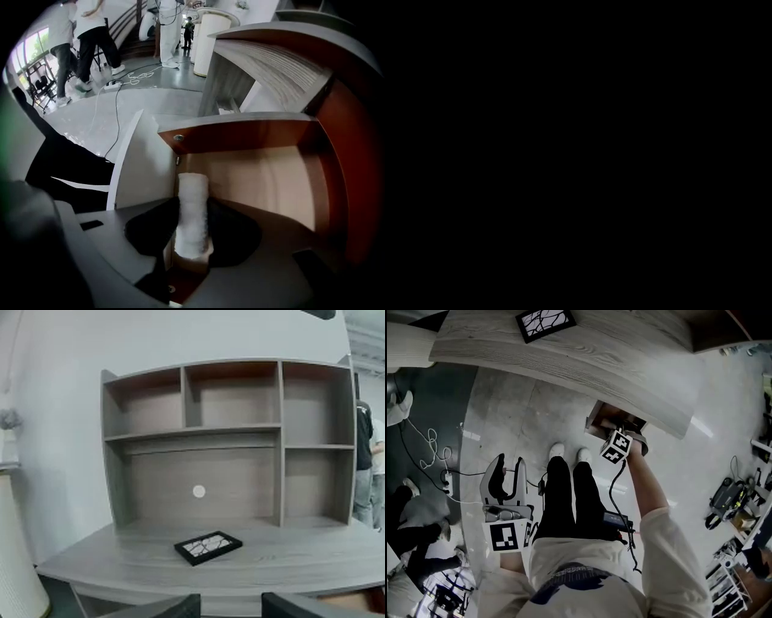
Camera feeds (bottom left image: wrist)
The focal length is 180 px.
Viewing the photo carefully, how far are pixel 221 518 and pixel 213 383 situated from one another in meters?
0.534

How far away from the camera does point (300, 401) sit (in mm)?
634

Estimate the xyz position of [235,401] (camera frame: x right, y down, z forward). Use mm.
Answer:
(156, -246, 700)

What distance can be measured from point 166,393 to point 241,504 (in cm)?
53.9

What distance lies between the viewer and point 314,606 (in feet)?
0.196

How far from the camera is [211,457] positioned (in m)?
0.723

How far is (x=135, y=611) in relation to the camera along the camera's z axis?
0.244ft

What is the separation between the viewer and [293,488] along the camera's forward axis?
647mm

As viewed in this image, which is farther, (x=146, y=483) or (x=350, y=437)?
(x=146, y=483)

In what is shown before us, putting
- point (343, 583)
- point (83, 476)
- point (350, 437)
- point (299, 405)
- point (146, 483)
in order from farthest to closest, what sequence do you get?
1. point (83, 476)
2. point (146, 483)
3. point (299, 405)
4. point (350, 437)
5. point (343, 583)

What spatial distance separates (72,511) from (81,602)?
601 millimetres

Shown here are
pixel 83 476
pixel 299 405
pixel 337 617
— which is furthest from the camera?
pixel 83 476

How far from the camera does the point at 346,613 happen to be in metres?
0.045

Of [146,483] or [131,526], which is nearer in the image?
[131,526]

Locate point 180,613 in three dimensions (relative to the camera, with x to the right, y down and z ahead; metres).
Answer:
(-0.009, 0.073, 0.074)

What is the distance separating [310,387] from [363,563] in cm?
64.2

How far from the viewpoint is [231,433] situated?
0.687 m

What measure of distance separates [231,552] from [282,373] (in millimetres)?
633

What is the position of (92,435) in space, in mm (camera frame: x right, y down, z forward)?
(-464, -143, 852)

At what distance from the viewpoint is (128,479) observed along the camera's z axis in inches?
31.51

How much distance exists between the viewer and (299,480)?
64.1 centimetres

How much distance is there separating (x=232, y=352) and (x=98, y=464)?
741 mm

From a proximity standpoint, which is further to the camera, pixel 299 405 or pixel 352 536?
pixel 299 405
